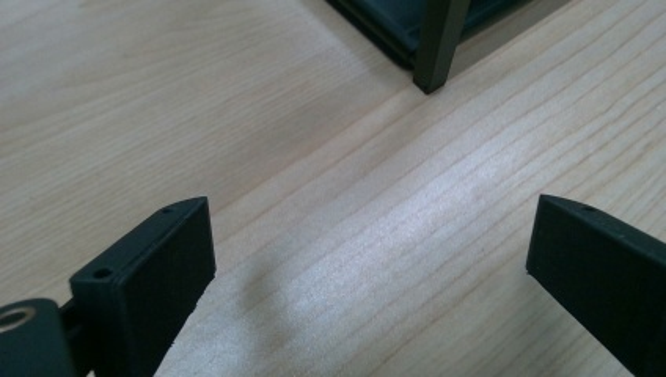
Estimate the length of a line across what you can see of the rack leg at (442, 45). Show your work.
Real span ≈ 1.6 cm
Opposite edges: (420, 40), (455, 48)
Apparent span = √((455 − 420)² + (48 − 40)²) = 36 px
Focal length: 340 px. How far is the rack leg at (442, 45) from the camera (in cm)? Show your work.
Depth = focal length × real span ÷ apparent span = 340 × 1.6 ÷ 36 = 15.1 cm
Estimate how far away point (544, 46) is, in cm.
18.0
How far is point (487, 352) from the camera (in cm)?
12.6
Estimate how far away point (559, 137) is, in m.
0.158
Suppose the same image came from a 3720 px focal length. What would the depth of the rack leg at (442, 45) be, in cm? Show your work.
Depth = focal length × real span ÷ apparent span = 3720 × 1.6 ÷ 36 = 165.3 cm
